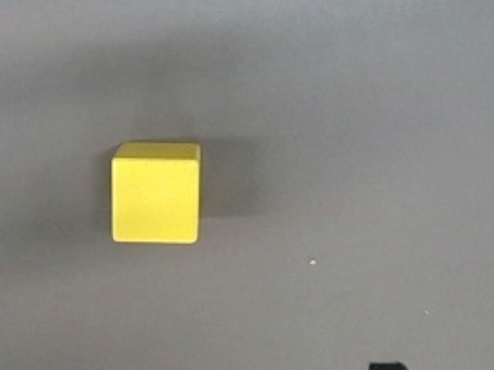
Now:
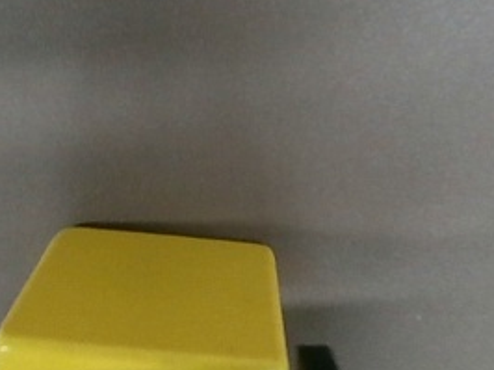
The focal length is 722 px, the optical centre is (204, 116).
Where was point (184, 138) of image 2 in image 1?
[167, 107]
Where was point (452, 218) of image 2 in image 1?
[263, 129]
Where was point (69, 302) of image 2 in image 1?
[134, 153]
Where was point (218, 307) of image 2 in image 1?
[180, 153]
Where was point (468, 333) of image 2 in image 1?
[275, 172]
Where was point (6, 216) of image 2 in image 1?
[105, 140]
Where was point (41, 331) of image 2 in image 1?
[127, 157]
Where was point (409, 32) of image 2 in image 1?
[240, 65]
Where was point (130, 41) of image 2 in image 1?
[147, 74]
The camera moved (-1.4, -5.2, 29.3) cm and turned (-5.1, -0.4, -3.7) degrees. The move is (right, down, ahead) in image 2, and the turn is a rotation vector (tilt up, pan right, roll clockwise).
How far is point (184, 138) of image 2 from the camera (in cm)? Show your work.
Same point in image 1: (167, 107)
Lens distortion: small
Corrected for the turn = (167, 107) rotated by (5.1, 0.4, 3.7) degrees = (175, 40)
Parallax in y = 40 − 138 = -98 px
Pixels from centre = 40 − 116 = -76 px
Depth = (focal length × move down − pixels from centre × move ahead) / parallax = (722 × (-5.2) − (-76) × 29.3) / (-98) = (-3754.4 − (-2226.8)) / (-98) = -1527.6 / (-98) = 15.6 cm
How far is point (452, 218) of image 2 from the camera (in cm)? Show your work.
Same point in image 1: (263, 129)
Lens distortion: small
Corrected for the turn = (263, 129) rotated by (5.1, 0.4, 3.7) degrees = (269, 69)
Parallax in x = 269 − 452 = -183 px
Pixels from centre = 269 − 204 = 65 px
Depth = (focal length × move right − pixels from centre × move ahead) / parallax = (722 × (-1.4) − 65 × 29.3) / (-183) = (-1010.8 − 1904.5) / (-183) = -2915.3 / (-183) = 15.9 cm
